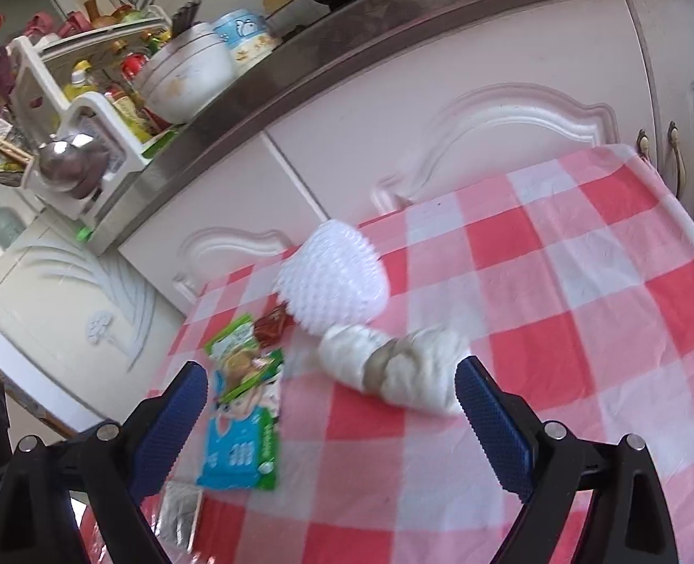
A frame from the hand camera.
Question: Tell me how far it is between the wipe pack at (243, 444) and the wad at (394, 367).
Answer: 5.0 inches

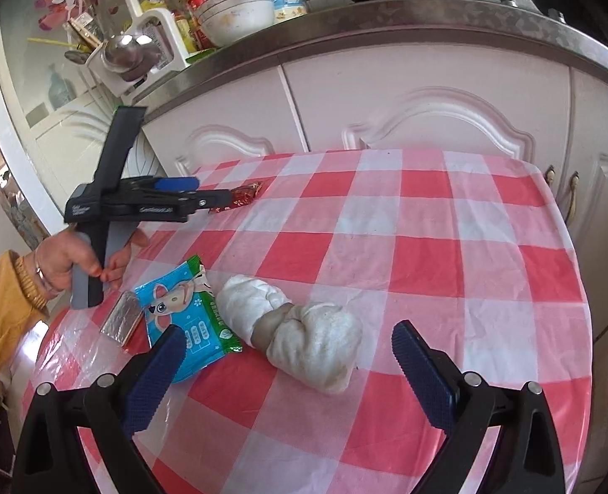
Question: Tell me how far it is between the crumpled white paper wad at (304, 336) and the spot at pixel (383, 435).
Answer: 2.7 inches

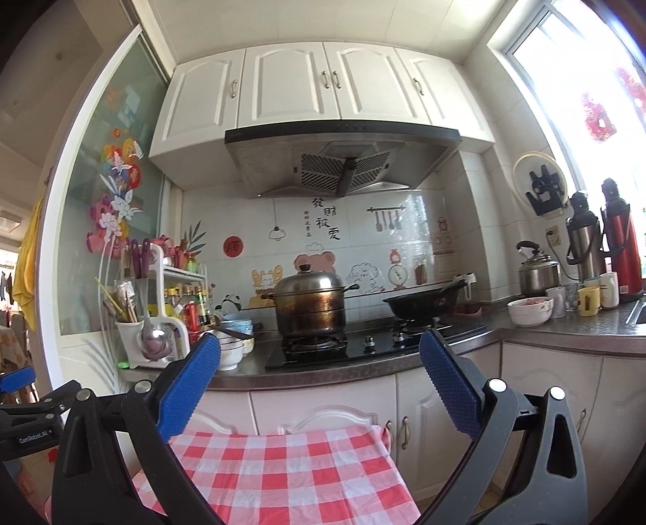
Question: Tell me how far it is between the bowl at (530, 311) and the counter at (363, 374).
Answer: 20.4 inches

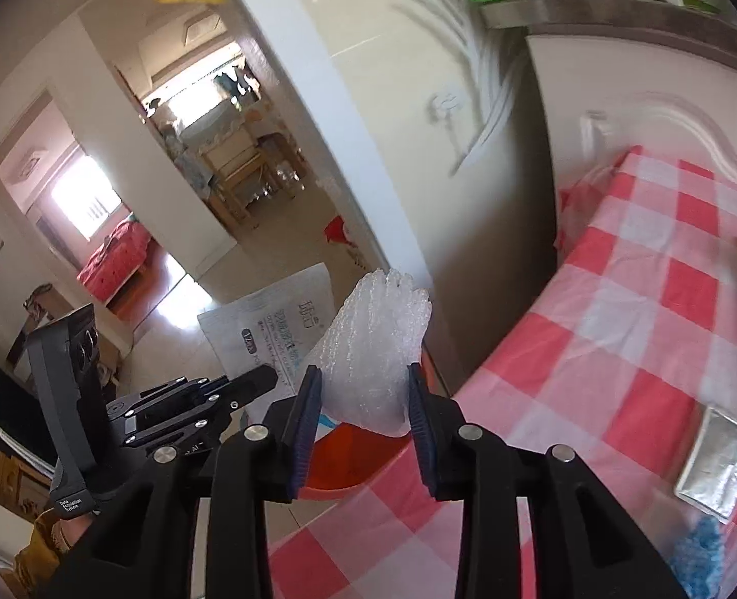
Question: Tell me how far it is between the white foam sheet at (373, 344) and the red-and-white checked tablecloth at (623, 329).
Answer: 6.9 inches

